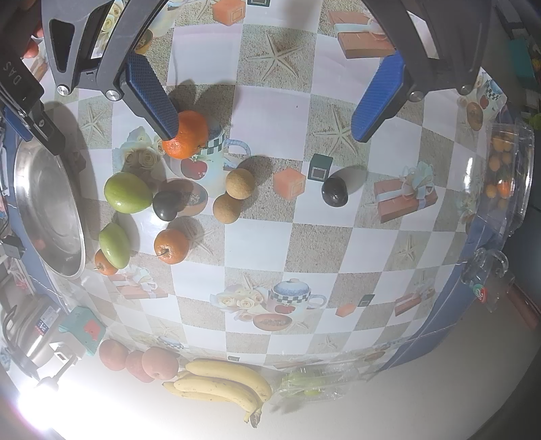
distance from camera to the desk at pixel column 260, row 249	211 millimeters
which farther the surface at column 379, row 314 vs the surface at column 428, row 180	the surface at column 379, row 314
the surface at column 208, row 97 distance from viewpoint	161 millimeters
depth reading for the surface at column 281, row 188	190 millimeters
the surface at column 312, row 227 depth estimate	204 millimeters
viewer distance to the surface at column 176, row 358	295 millimeters
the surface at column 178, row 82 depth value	154 millimeters
